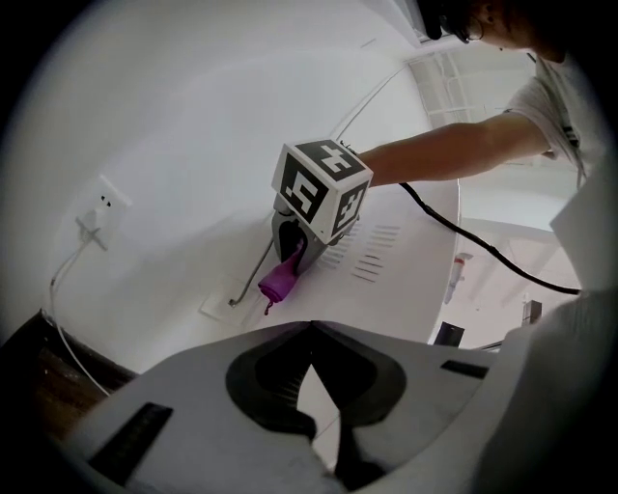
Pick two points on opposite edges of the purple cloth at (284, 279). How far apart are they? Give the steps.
Actual size ≈ 4.3 cm
Endpoints: (274, 268), (292, 287)
Apparent size = sqrt((292 - 274)^2 + (287 - 268)^2) = 26 px
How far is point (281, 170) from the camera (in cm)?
13.3
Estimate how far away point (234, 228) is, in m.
0.249
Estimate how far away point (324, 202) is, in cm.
11.9
